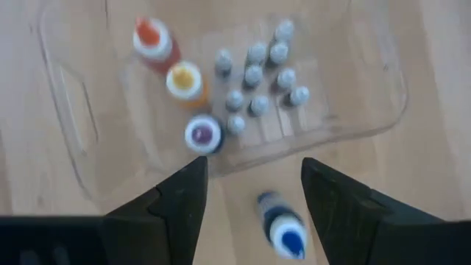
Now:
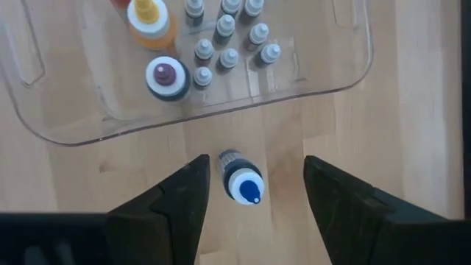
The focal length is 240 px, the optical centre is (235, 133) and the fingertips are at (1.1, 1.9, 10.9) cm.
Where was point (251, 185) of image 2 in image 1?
[294, 237]
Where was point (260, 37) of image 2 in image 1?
[288, 83]
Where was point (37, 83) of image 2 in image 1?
[92, 150]
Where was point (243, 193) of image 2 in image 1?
[286, 244]
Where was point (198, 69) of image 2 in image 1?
[231, 118]
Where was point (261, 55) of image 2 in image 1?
[291, 97]
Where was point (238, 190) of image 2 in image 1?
[280, 241]
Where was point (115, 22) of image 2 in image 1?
[152, 82]
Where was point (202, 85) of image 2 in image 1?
[236, 132]
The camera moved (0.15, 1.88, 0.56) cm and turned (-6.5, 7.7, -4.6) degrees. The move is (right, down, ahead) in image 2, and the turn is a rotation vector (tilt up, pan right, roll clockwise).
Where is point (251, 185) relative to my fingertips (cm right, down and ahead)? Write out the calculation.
Same point in image 1: (294, 237)
Lens distortion: small
Corrected for the turn = (294, 237) rotated by (6.5, -7.7, 4.6) degrees = (252, 207)
Parallax in y = 207 - 185 = 22 px
Pixels from centre = 207 - 133 = 74 px
Depth = (focal length · move down - pixels from centre · move ahead) / parallax = (240 · 1.88 - 74 · 0.56) / 22 = (451.2 - 41.44) / 22 = 409.76 / 22 = 18.6 cm
Right of the camera = (x - centre x) · depth / focal length = (251 - 235) · 18.6 / 240 = 1.2 cm
Down from the camera = (y - centre y) · depth / focal length = (185 - 133) · 18.6 / 240 = 4.0 cm
From the fingertips = (right, down, depth) - fingertips = (1.2, 4.0, 18.6) - (1.1, 1.9, 10.9) = (0.1, 2.1, 7.7) cm
Is that point where the fingertips would close? no
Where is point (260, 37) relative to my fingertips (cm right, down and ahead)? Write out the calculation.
Same point in image 1: (288, 83)
Lens distortion: small
Corrected for the turn = (288, 83) rotated by (6.5, -7.7, 4.6) degrees = (261, 58)
Parallax in y = 58 - 37 = 21 px
Pixels from centre = 58 - 133 = -75 px
Depth = (focal length · move down - pixels from centre · move ahead) / parallax = (240 · 1.88 - (-75) · 0.56) / 21 = (451.2 - (-42)) / 21 = 493.2 / 21 = 23.5 cm
Right of the camera = (x - centre x) · depth / focal length = (260 - 235) · 23.5 / 240 = 2.4 cm
Down from the camera = (y - centre y) · depth / focal length = (37 - 133) · 23.5 / 240 = -9.4 cm
From the fingertips = (right, down, depth) - fingertips = (2.4, -9.4, 23.5) - (1.1, 1.9, 10.9) = (1.3, -11.3, 12.6) cm
Is that point where the fingertips would close? no
